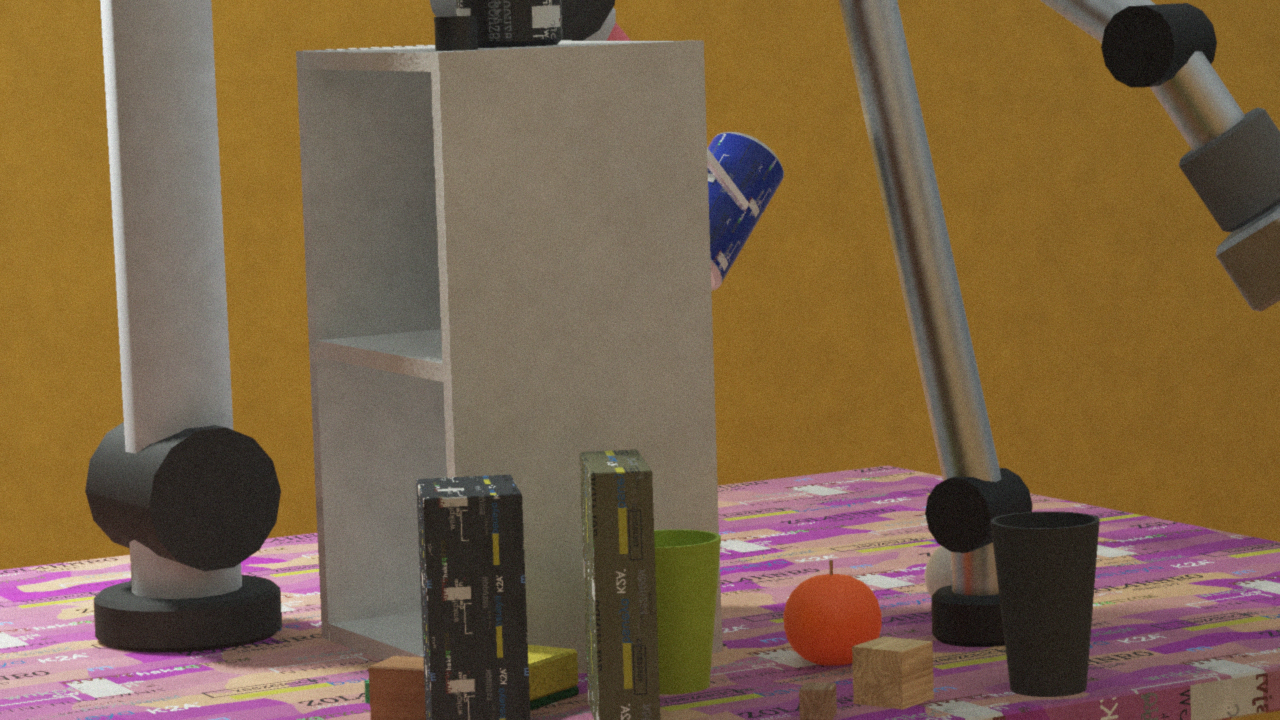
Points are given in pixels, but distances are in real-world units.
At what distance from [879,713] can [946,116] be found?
3617mm

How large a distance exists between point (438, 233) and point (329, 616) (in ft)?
1.18

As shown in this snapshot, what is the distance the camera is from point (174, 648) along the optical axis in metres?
2.52

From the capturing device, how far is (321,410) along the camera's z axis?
99.62 inches

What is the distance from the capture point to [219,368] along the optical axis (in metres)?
2.54

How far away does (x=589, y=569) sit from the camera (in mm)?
2227

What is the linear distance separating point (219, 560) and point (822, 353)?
3.21 m

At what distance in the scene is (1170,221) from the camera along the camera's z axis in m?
6.06

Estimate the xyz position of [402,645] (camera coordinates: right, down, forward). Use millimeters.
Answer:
(-168, 202, 2454)

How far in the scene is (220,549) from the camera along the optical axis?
253.2cm

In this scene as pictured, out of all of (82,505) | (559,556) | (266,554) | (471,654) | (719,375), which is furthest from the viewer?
(719,375)

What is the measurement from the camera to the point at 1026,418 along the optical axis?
19.430 ft

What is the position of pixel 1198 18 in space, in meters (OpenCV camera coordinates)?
(0.365, -0.223, 2.266)

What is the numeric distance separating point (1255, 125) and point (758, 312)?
132.92 inches

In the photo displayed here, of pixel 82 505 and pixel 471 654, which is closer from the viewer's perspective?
pixel 471 654

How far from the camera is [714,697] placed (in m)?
2.30

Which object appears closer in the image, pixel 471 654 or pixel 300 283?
pixel 471 654
